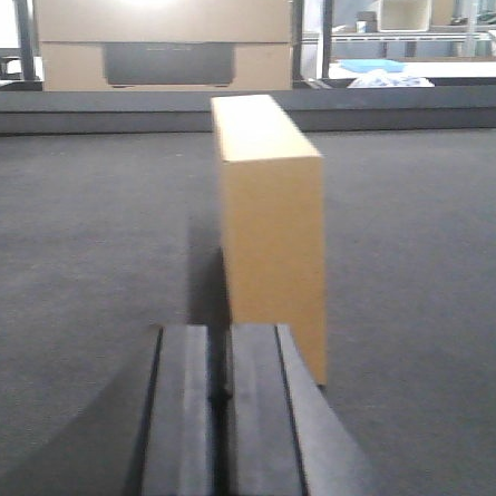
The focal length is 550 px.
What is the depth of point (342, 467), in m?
0.08
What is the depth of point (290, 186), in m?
0.30
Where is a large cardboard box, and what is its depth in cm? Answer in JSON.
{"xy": [229, 22], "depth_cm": 100.6}
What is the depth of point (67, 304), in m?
0.44
